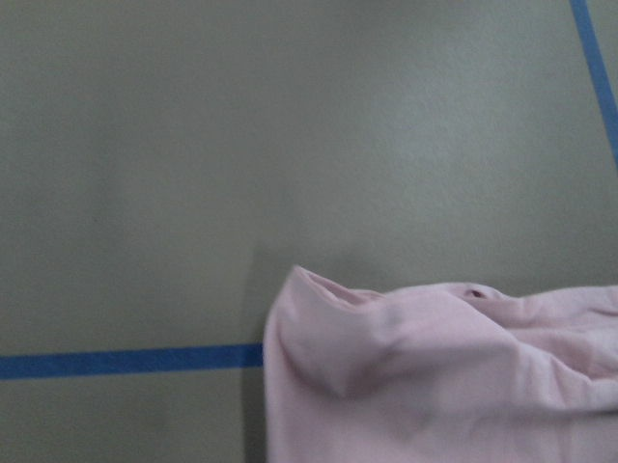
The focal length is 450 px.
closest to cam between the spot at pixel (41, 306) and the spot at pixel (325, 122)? spot at pixel (41, 306)
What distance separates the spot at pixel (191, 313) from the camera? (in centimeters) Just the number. 19.6
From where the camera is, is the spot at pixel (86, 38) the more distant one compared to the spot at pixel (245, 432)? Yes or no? Yes.
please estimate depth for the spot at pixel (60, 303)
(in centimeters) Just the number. 19.4
